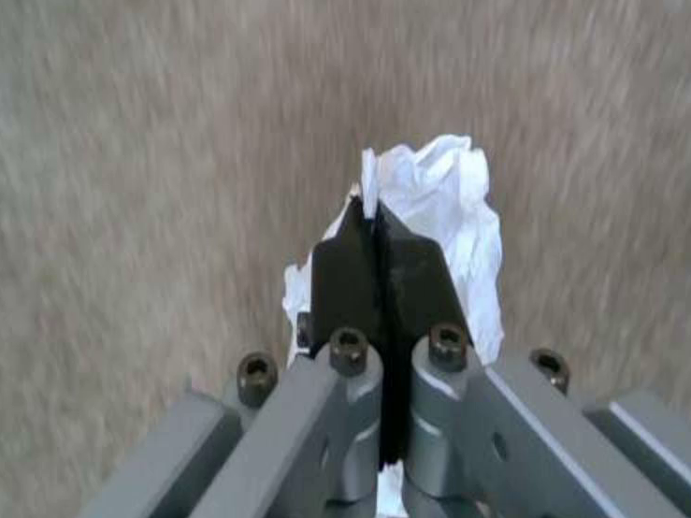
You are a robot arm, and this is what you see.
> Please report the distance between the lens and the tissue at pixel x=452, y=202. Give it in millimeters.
155
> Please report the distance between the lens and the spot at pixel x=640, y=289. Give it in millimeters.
162
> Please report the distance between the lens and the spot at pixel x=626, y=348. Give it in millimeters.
164
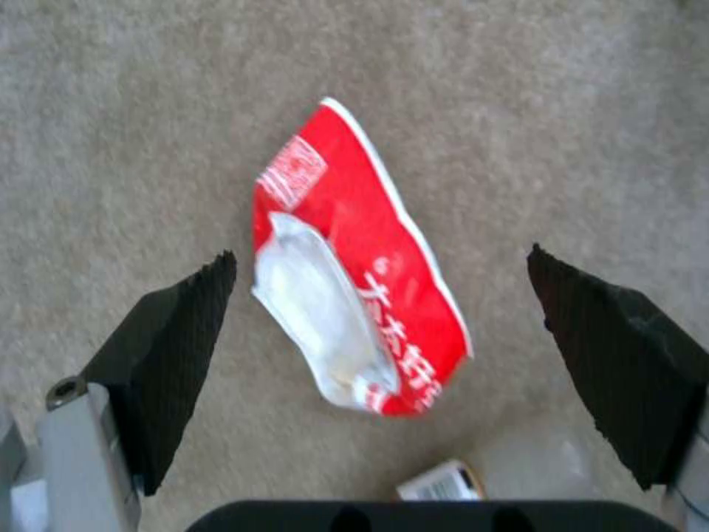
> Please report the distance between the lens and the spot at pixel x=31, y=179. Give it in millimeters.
210
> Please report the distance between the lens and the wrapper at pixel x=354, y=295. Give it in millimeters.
218
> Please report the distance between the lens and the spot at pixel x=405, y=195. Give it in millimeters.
264
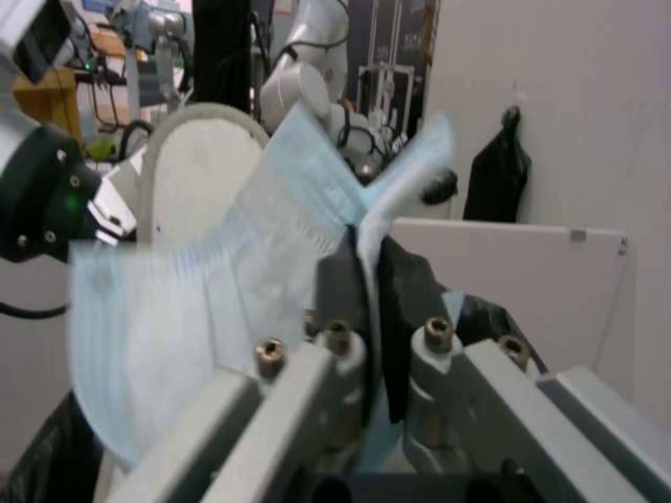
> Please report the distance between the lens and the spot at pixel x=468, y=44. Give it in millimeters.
1605
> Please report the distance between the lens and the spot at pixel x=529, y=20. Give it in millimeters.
1232
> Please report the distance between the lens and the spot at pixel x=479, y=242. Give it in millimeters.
749
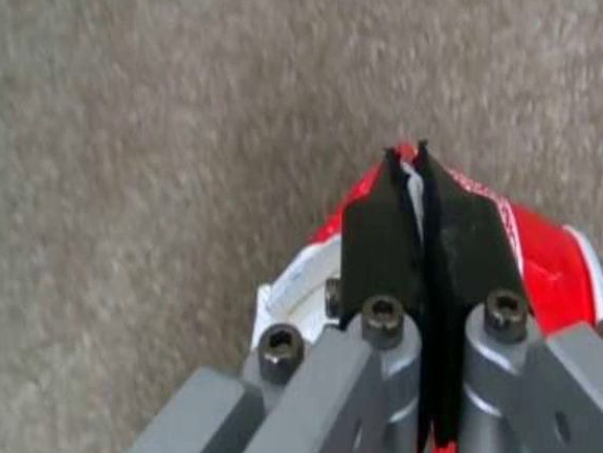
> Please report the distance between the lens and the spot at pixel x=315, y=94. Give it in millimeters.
164
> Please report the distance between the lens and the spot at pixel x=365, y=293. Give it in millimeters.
99
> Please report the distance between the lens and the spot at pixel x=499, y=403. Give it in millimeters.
89
